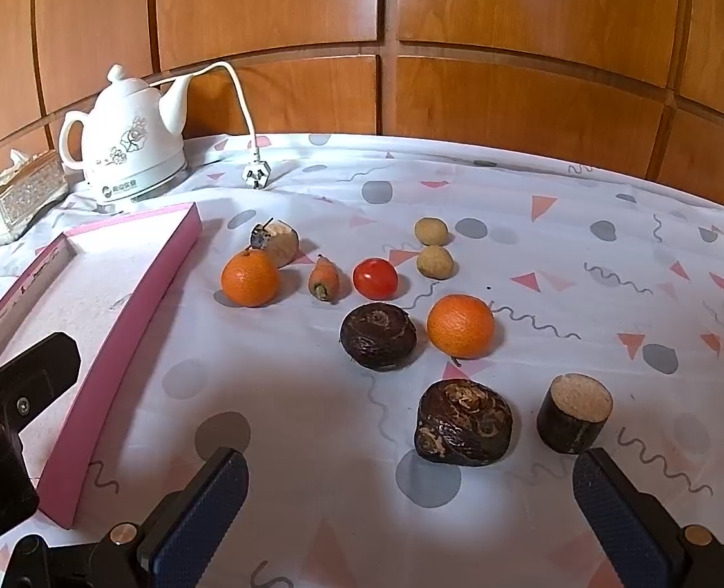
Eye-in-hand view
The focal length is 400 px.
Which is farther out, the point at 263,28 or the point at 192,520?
point at 263,28

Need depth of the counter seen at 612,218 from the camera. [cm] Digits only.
34.5

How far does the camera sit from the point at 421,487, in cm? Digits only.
16.1

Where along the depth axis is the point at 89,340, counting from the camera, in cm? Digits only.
24.6

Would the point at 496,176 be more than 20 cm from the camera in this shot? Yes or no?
Yes

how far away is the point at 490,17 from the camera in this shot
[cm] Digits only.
38.9

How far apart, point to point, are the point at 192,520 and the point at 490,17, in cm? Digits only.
54.3

